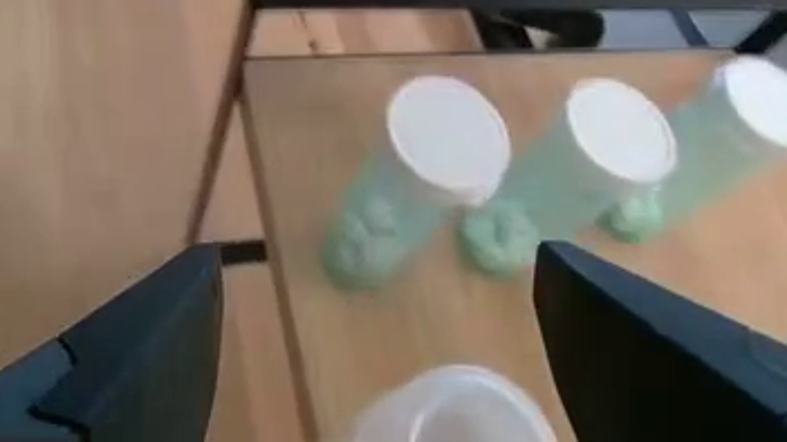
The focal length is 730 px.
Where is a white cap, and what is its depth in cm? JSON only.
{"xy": [449, 135], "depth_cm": 14.3}
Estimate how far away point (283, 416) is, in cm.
30.5
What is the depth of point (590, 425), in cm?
9.0
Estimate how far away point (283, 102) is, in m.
0.209
